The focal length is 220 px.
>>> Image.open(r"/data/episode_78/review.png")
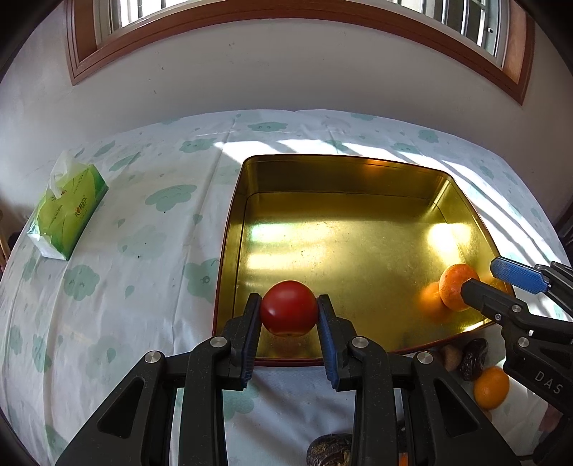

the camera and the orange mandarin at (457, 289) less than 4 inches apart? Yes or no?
no
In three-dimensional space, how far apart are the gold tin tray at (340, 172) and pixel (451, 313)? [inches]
Roughly 7 inches.
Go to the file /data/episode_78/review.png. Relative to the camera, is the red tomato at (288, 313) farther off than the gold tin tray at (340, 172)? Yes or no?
no
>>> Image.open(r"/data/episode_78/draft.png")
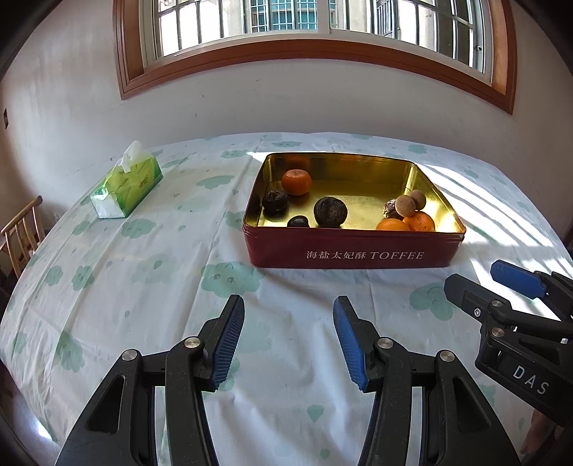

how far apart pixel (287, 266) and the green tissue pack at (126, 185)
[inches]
12 inches or so.
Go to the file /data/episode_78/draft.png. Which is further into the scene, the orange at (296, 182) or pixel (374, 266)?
The orange at (296, 182).
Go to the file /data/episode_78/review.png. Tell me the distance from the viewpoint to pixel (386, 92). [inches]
Roughly 17 inches from the viewpoint.
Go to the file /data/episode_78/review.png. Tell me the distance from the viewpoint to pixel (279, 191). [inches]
It's 9 inches away.
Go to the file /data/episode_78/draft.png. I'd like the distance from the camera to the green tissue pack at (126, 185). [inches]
12 inches from the camera.
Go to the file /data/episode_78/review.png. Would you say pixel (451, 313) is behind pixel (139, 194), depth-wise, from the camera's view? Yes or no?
no
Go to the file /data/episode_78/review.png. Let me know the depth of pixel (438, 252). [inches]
That's 8 inches.
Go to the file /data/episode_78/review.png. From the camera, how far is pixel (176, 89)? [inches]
I'd say 17 inches.
